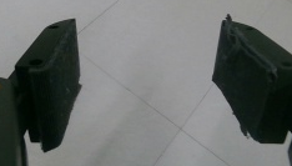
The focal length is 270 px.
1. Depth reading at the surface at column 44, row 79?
76 millimeters
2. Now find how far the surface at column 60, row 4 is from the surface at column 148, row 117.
109 millimeters
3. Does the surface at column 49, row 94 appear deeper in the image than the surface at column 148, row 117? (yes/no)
No
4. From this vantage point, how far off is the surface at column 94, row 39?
183 millimeters
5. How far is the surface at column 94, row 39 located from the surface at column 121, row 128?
67 millimeters
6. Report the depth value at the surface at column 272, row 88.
80 millimeters
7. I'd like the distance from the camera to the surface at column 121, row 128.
155 millimeters
